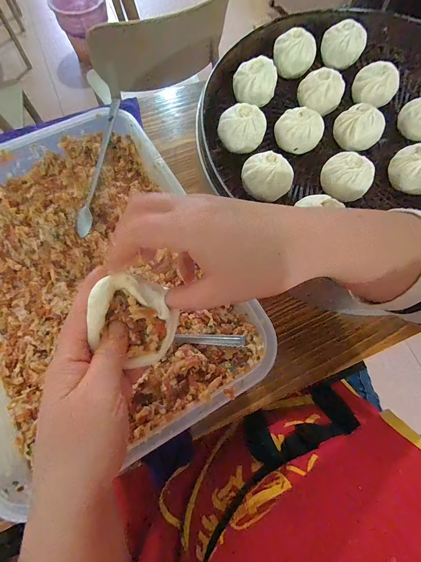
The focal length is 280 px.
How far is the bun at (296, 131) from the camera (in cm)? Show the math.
Opposite edges: (273, 131), (324, 131)
Actual size across the view ~ 7.3 cm
Size in the image = 324 - 273 = 51 px
Distance from the camera = focal length * actual size / size in the image = 280 * 7.3 / 51 = 40.1 cm
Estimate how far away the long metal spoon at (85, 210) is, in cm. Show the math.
Opposite edges: (113, 98), (81, 237)
Actual size across the view ~ 18.0 cm
Size in the image = sqrt((113 - 81)**2 + (237 - 98)**2) = 143 px
Distance from the camera = focal length * actual size / size in the image = 280 * 18.0 / 143 = 35.2 cm
